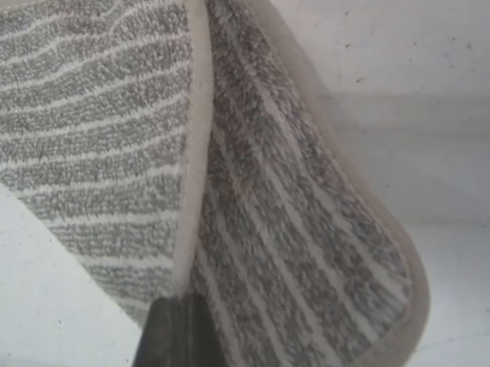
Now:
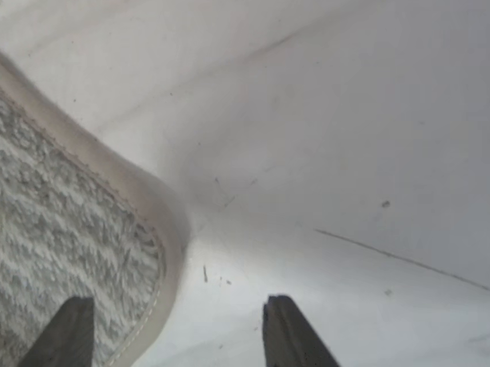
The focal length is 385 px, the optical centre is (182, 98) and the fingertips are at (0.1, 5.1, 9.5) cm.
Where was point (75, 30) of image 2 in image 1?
[420, 135]
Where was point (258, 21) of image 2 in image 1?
out of view
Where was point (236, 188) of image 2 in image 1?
out of view
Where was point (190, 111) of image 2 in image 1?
out of view
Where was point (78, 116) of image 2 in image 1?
[385, 200]
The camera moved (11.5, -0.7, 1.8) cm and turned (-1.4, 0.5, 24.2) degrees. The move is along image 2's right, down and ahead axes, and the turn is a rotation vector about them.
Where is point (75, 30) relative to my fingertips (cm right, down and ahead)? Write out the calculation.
Match in image 1: (420, 135)
Lens distortion: small
Without the rotation = (420, 135) rotated by (1.4, -0.5, -24.2) degrees = (408, 26)
Disparity in x = 408 - 75 = 333 px
Pixels from centre = 408 - 182 = 226 px
Depth = (focal length × move right - pixels from centre × move ahead) / disparity = (385 × 11.5 - 226 × 1.8) / 333 = (4427.5 - 406.8) / 333 = 4020.7 / 333 = 12.1 cm
Right of the camera ≈ -3.3 cm
Down from the camera ≈ -2.0 cm
From the fingertips = (right, down, depth) - fingertips = (-3.3, -2.0, 12.1) - (0.1, 5.1, 9.5) = (-3.4, -7.1, 2.6) cm
Between the fingers? no
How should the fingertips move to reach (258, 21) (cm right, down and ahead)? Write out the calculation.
Match in image 1: out of view, so can't triangulate
Depth ≈ 10.9 cm
Right of the camera ≈ 2.2 cm
Down from the camera ≈ -2.0 cm
From the fingertips = (right, down, depth) - fingertips = (2.2, -2.0, 10.9) - (0.1, 5.1, 9.5) = (2.1, -7.1, 1.4) cm
Between the fingers? no
